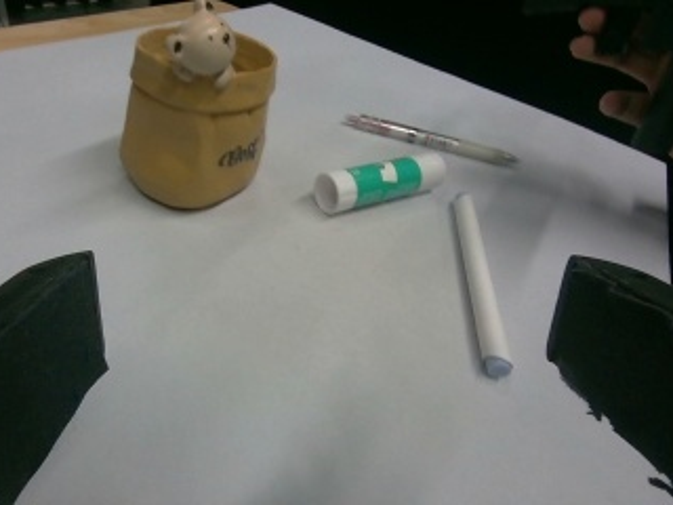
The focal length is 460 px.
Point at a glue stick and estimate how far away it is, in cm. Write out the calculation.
Position in the image: (366, 184)
Edges: (375, 162), (384, 201)
Apparent span = √((384 − 375)² + (201 − 162)²) = 40 px
Actual span ≈ 2.5 cm
Depth = focal length × actual span / apparent span = 460 × 2.5 / 40 = 28.8 cm
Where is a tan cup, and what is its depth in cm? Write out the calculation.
Position in the image: (194, 139)
Edges: (130, 109), (263, 128)
Apparent span = √((263 − 130)² + (128 − 109)²) = 134 px
Actual span ≈ 7.1 cm
Depth = focal length × actual span / apparent span = 460 × 7.1 / 134 = 24.4 cm
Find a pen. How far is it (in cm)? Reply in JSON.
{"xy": [366, 123], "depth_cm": 38.1}
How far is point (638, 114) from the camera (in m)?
0.320
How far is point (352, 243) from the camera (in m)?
0.267
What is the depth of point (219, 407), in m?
0.176
